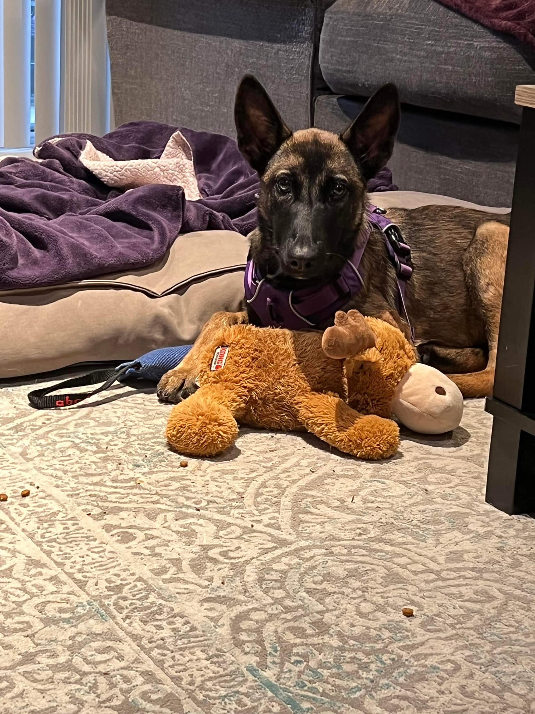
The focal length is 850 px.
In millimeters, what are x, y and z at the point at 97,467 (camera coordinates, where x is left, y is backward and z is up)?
(401, -2010, -260)

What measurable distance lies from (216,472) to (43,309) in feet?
2.78

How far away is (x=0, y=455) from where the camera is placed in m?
2.04

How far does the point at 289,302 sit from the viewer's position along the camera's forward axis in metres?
2.43

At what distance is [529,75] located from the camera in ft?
10.2

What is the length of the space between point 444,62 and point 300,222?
1466 millimetres

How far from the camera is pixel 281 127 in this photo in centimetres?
245

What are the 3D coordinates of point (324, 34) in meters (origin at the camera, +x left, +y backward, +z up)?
(-0.27, -4.01, 1.51)

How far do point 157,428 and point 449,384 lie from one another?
2.52 ft

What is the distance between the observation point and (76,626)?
4.70ft

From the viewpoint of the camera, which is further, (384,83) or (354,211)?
(384,83)

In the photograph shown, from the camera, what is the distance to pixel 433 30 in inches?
136

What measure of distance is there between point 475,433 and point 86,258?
1.25 m

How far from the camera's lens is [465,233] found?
2834 mm

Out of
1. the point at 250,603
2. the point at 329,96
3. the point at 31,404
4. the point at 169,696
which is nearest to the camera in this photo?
the point at 169,696

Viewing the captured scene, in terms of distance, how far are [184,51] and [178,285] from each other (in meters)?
2.73

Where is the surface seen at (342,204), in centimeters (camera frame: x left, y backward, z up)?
(-21, -239, 43)

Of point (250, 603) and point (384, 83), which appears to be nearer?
point (250, 603)

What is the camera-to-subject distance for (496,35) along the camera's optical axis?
3223mm

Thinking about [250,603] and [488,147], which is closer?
[250,603]

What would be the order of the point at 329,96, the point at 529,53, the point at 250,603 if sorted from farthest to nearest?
1. the point at 329,96
2. the point at 529,53
3. the point at 250,603

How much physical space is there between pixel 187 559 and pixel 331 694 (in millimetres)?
447

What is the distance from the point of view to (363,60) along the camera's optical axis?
376 centimetres
